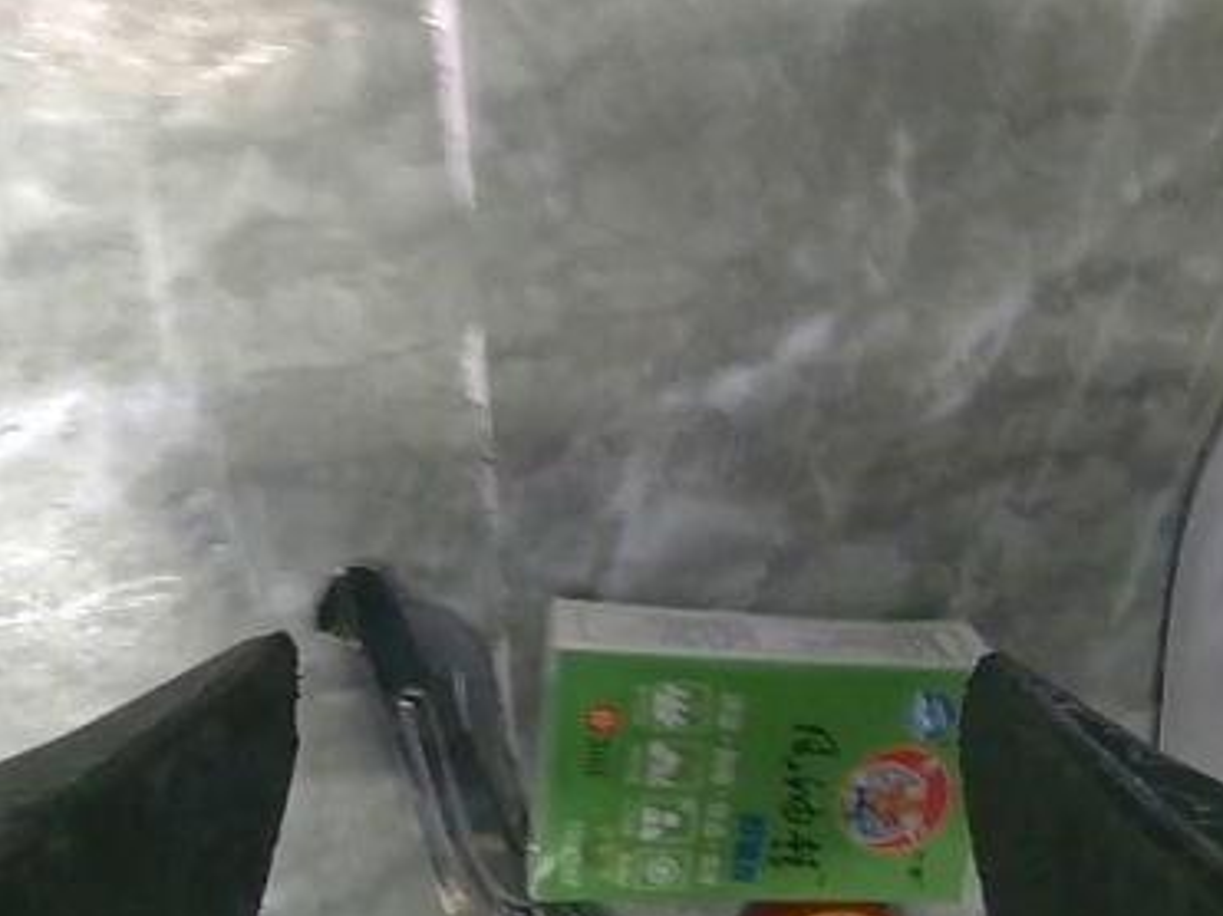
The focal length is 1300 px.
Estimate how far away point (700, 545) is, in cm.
16.8
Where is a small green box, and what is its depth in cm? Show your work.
Location: (730, 752)
Edge pixels: (749, 896), (766, 617)
Span in the image = √((766 − 749)² + (896 − 617)²) = 280 px
Physical span ≈ 3.6 cm
Distance = focal length × physical span ÷ span in the image = 1300 × 3.6 ÷ 280 = 16.7 cm
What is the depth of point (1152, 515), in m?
0.177
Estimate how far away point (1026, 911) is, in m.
0.122
